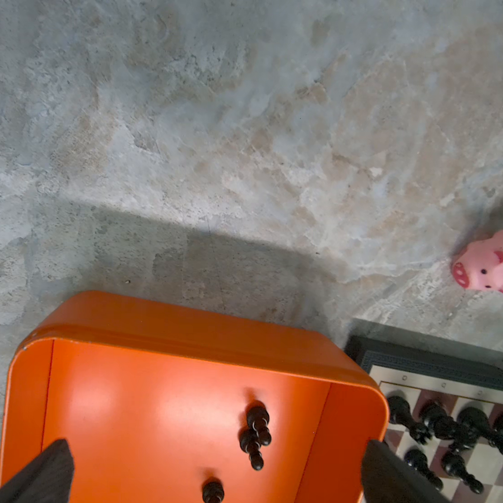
wrist-cam gripper alignment to the pink pig (metres; positive means right and down): 0.17, -0.02
TCP vertical move in camera frame for the black pawn near (453, 470): down
the orange tray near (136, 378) lateral displacement from the jaws (metres; count right as positive): -0.05
forward distance from fingertips along the tool axis to the black pawn near (453, 470) (metres): 0.07
the black pawn near (453, 470) side-to-side offset from the jaws (metres; use signs: + is right): 0.17
the pink pig depth estimate (metres): 0.18
